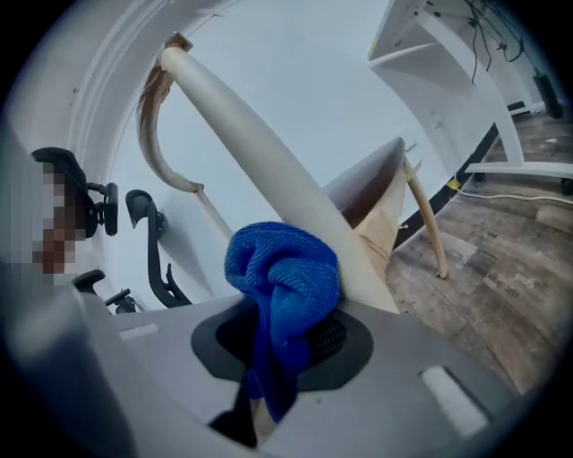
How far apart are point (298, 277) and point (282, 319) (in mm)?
28

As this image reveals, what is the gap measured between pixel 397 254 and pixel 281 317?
2.088 ft

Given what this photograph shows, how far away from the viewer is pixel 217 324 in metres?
0.054

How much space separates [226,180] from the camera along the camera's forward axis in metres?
0.598

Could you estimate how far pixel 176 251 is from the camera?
2.636 ft

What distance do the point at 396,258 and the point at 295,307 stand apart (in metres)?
0.615

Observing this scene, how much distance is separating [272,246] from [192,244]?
89.8cm

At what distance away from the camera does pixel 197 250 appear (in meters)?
0.756

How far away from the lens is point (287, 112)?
473 mm

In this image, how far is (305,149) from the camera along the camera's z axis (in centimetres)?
50.6

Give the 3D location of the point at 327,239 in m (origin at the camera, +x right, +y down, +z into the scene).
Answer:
(0.028, 0.008, 0.090)

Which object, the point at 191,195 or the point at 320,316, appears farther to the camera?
the point at 191,195

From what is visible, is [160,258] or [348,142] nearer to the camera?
[348,142]

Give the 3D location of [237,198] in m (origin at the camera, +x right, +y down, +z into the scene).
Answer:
(-0.225, -0.135, 0.609)

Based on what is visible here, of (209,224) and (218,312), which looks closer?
(218,312)

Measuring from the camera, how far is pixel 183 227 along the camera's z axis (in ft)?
2.410

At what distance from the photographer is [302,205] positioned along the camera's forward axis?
3.49 inches

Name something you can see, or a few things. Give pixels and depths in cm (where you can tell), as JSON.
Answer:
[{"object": "blue cloth", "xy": [285, 273], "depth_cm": 7.1}, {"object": "pale wooden chair leg", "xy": [260, 144]}]
